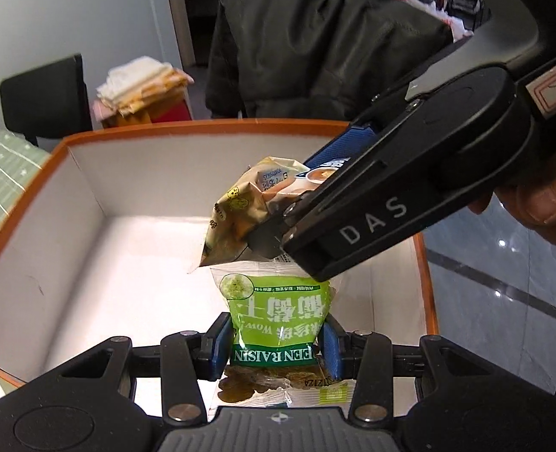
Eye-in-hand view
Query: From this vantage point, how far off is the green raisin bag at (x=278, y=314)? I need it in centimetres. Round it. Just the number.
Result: 13
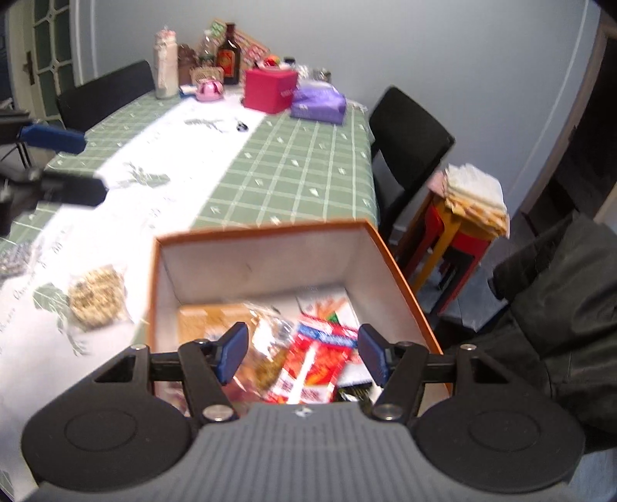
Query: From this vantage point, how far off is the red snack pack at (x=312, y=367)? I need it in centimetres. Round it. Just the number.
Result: 26
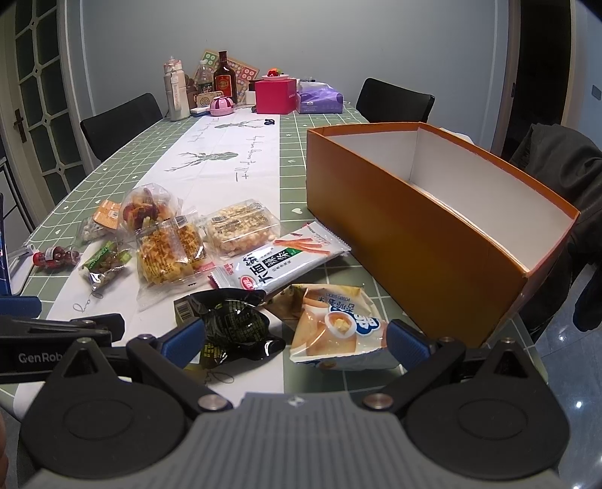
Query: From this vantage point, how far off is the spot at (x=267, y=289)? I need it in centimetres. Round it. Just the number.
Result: 26
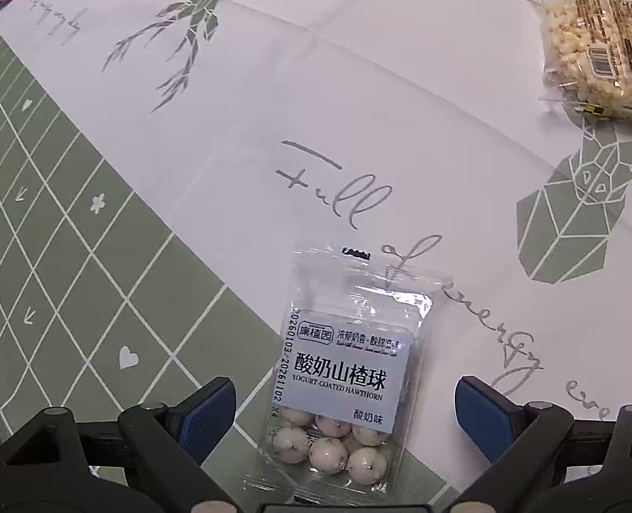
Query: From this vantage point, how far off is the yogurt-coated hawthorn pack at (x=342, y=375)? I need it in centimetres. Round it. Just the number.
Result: 17
